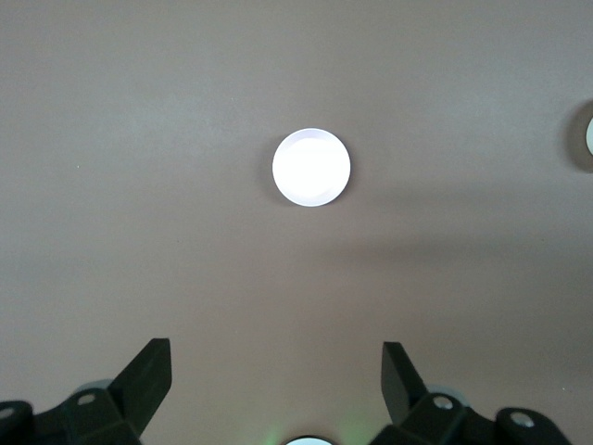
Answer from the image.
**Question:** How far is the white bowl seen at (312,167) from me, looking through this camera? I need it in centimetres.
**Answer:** Around 58.7 cm.

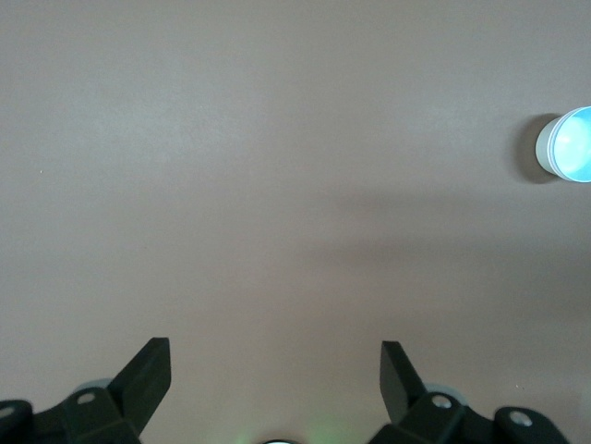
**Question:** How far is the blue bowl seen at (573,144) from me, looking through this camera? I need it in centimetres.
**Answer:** Around 58.6 cm.

